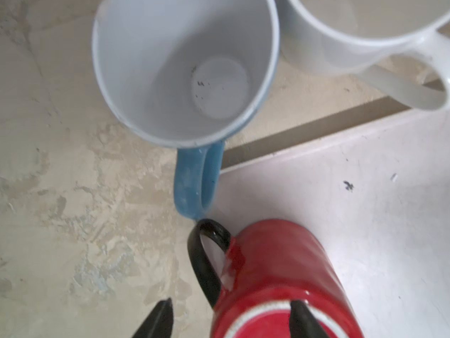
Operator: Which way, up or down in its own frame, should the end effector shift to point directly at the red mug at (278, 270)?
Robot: Down.
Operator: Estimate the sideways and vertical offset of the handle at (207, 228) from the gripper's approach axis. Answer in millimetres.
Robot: 21mm to the left, 49mm down.
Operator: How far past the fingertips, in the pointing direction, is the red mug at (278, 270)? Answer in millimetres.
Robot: 30mm.
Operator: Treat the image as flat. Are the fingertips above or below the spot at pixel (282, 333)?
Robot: Above.
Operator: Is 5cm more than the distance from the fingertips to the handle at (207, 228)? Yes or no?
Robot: No.
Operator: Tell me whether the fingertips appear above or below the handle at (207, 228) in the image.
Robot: Below.
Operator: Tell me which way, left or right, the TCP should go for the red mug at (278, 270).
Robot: Right.
